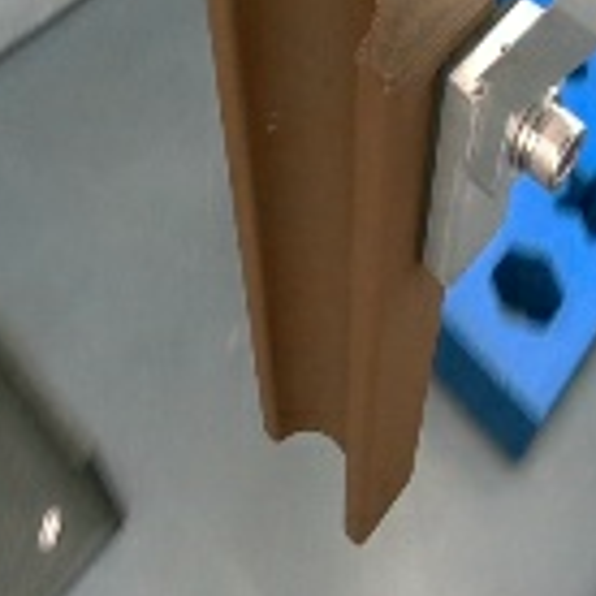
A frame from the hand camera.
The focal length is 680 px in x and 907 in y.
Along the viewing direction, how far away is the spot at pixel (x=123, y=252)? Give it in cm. approx. 45.2 cm
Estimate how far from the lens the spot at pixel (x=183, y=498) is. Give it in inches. approx. 15.2 in
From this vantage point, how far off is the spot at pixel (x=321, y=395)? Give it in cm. approx. 22.2 cm
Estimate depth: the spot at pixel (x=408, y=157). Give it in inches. approx. 4.6 in
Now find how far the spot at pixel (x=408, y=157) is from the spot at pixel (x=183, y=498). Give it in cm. approx. 29.9 cm
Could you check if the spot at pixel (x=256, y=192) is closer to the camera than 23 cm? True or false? true
